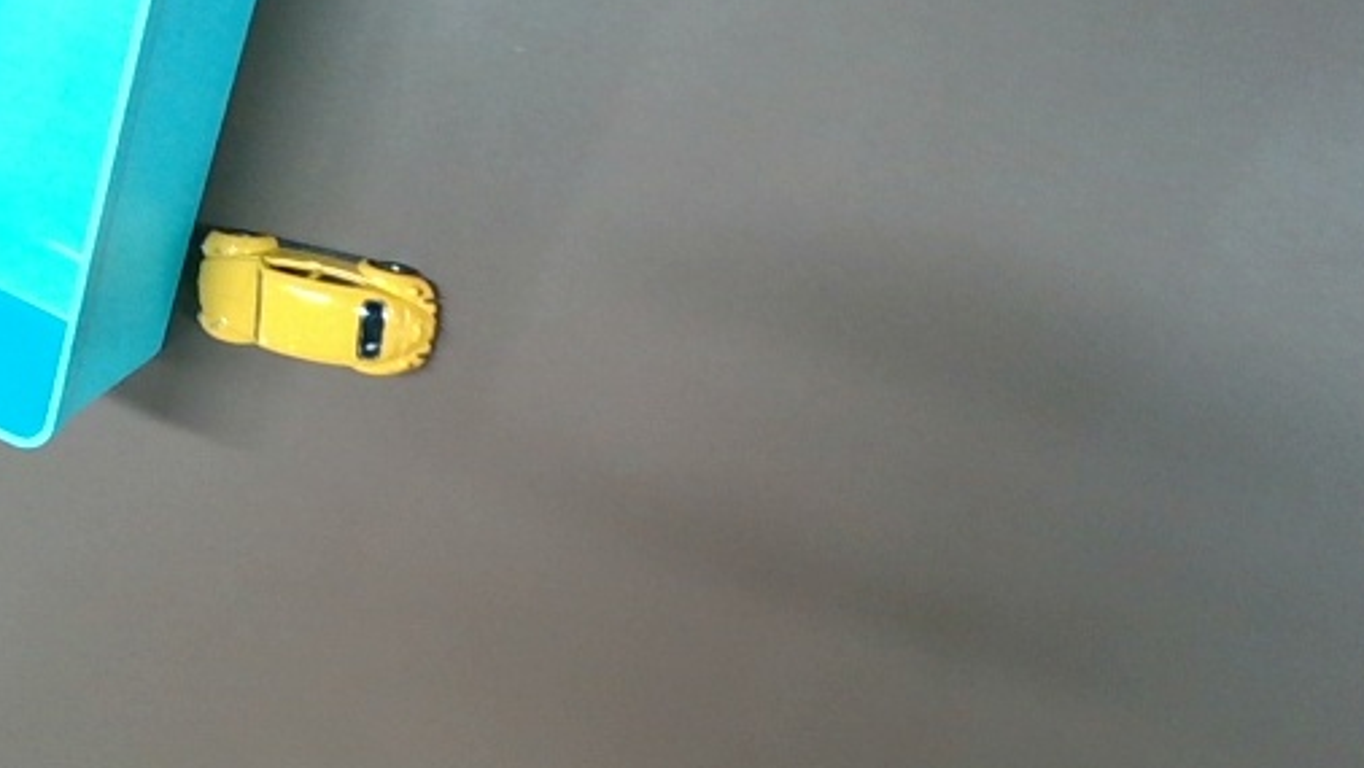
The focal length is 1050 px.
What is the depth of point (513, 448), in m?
0.482
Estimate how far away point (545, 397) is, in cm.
46.9
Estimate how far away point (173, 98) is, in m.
0.385
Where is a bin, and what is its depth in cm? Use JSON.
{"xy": [176, 136], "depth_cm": 40.2}
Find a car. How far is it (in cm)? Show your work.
Position in the image: (319, 305)
Edge pixels: (199, 278), (438, 332)
Apparent size = √((438 − 199)² + (332 − 278)²) = 245 px
Physical size ≈ 10.7 cm
Distance = focal length × physical size ÷ apparent size = 1050 × 10.7 ÷ 245 = 45.9 cm
